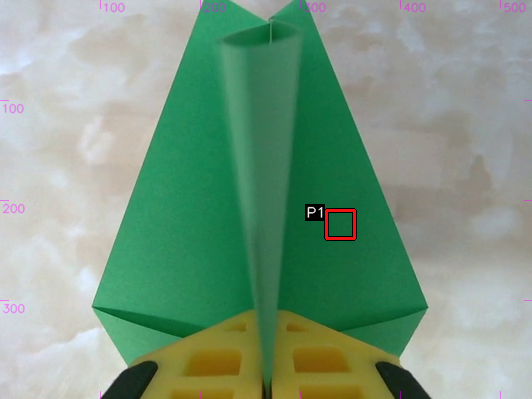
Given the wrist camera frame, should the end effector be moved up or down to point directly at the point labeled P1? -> up
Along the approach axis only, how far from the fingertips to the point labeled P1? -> 1.1 centimeters
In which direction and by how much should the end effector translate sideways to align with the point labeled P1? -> 2.0 centimeters right
